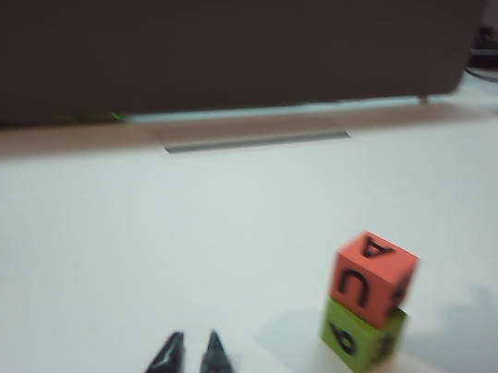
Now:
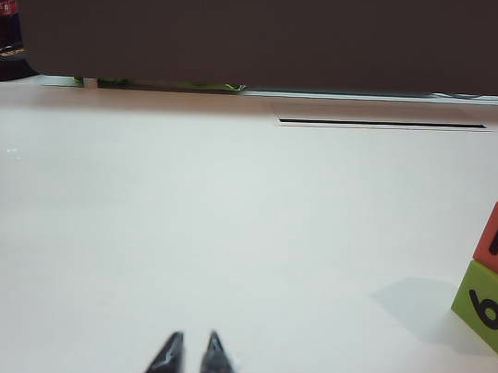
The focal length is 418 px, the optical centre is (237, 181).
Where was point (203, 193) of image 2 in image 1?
[94, 253]
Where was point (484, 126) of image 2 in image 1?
[347, 133]
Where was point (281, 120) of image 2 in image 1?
[168, 149]
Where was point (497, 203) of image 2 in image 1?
[340, 254]
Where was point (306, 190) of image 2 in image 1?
[194, 232]
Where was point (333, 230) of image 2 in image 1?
[220, 273]
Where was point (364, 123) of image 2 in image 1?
[246, 143]
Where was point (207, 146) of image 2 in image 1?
[94, 194]
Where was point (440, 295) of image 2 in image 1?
[310, 324]
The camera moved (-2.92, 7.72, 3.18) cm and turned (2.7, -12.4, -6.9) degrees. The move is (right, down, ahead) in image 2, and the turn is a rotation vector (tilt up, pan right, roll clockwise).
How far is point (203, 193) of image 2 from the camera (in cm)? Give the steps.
Match in image 1: (94, 253)
Lens distortion: small
Corrected for the turn = (94, 253) rotated by (-2.7, 12.4, 6.9) degrees = (180, 258)
Disparity in y = 258 - 193 = 65 px
Pixels from centre = 258 - 181 = 77 px
Depth = (focal length · move down - pixels from centre · move ahead) / disparity = (418 · 7.72 - 77 · 3.18) / 65 = (3226.96 - 244.86) / 65 = 2982.1 / 65 = 45.9 cm
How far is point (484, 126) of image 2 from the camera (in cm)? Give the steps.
Match in image 1: (347, 133)
Lens distortion: small
Corrected for the turn = (347, 133) rotated by (-2.7, 12.4, 6.9) degrees = (455, 170)
Disparity in y = 170 - 126 = 44 px
Pixels from centre = 170 - 181 = -11 px
Depth = (focal length · move down - pixels from centre · move ahead) / disparity = (418 · 7.72 - (-11) · 3.18) / 44 = (3226.96 - (-34.98)) / 44 = 3261.94 / 44 = 74.1 cm
